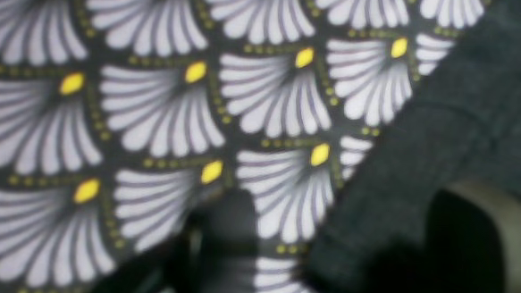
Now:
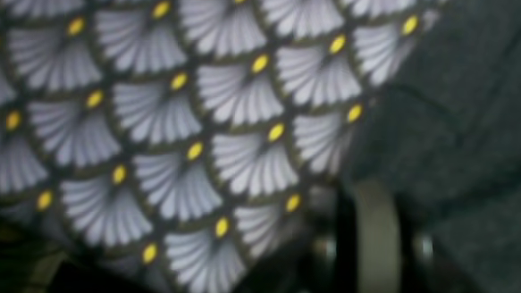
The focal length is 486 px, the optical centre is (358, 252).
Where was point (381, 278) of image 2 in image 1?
moved
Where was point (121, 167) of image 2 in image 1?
out of view
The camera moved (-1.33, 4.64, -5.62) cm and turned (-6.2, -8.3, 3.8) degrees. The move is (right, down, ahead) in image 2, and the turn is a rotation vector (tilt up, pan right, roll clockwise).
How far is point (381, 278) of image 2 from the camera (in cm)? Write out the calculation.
In image 1: it moved, so can't triangulate
Depth ~ 9.8 cm
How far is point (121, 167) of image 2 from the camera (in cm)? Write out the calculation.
In image 1: out of view, so can't triangulate
Depth ~ 17.0 cm
